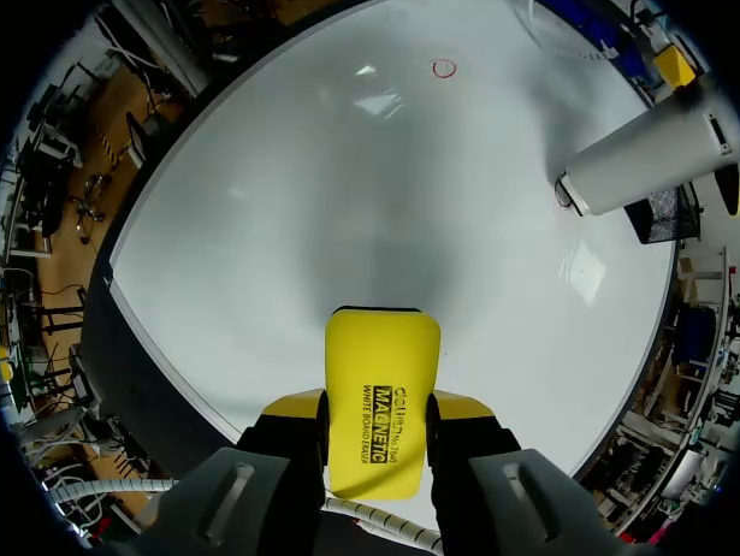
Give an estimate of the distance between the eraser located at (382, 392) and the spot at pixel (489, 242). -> about 13.4 centimeters
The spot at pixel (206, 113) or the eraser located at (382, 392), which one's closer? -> the eraser located at (382, 392)
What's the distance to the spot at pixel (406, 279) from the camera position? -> about 16.9 centimeters
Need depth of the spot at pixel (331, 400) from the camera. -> about 9.5 centimeters
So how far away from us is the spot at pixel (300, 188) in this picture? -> about 17.0 centimeters
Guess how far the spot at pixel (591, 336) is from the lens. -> about 17.0 centimeters
